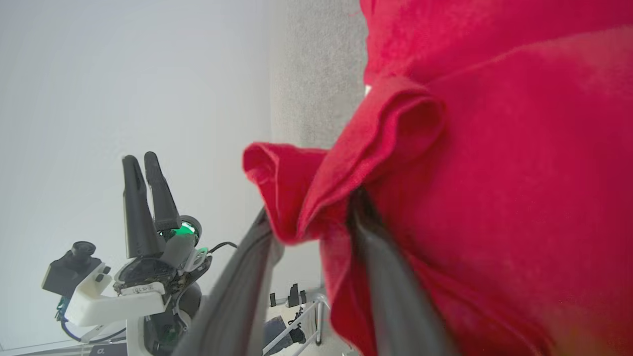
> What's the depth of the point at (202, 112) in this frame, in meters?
It's about 0.639 m away.
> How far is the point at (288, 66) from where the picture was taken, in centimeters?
Depth: 33.4 cm.
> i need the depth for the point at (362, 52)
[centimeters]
That's 16.9 cm.
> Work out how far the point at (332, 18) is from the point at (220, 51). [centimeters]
About 52.8 cm, straight-line.
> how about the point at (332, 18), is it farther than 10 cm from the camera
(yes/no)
Yes.
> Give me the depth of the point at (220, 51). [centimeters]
The depth is 62.4 cm.
